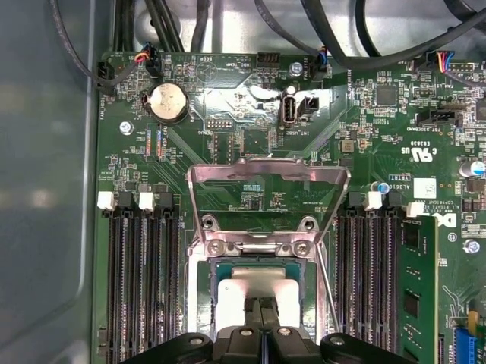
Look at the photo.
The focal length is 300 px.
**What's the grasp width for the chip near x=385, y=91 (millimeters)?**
11

